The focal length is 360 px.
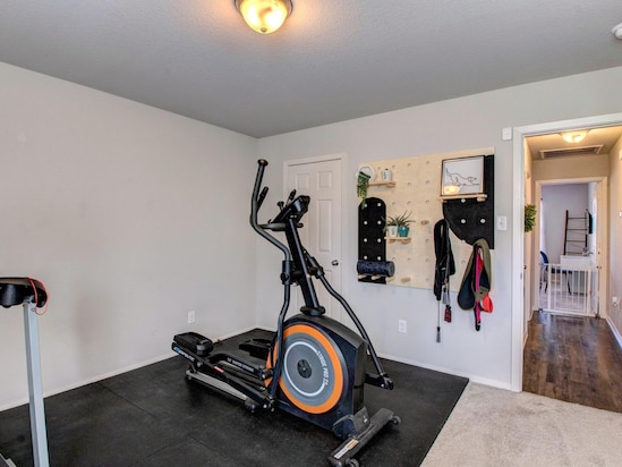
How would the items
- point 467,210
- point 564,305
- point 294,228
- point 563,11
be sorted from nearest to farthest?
point 563,11 < point 294,228 < point 467,210 < point 564,305

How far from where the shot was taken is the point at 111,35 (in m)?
2.17

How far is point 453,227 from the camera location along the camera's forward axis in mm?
3119

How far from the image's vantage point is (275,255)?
4446mm

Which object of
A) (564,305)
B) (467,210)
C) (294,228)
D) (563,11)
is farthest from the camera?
(564,305)

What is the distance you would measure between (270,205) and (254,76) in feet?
6.46

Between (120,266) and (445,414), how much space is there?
288 centimetres

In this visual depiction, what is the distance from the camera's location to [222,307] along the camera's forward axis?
4.17m

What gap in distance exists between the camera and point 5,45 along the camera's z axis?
7.63 ft

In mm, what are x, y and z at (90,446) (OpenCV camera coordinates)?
(-1303, 1254, 2164)

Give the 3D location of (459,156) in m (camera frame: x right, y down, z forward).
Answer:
(1.29, -0.66, 3.12)

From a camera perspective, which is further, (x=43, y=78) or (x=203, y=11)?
(x=43, y=78)

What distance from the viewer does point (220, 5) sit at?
6.07ft

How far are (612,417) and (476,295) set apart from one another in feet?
3.77

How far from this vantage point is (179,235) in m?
3.72

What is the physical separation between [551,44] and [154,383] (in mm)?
3749

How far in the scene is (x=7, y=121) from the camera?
2598 mm

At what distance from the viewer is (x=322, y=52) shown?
2337 millimetres

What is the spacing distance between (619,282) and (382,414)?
389 cm

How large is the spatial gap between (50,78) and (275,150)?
2275mm

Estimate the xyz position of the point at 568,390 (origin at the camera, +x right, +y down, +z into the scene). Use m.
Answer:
(2.08, 1.27, 2.90)

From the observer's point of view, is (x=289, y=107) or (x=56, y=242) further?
(x=289, y=107)
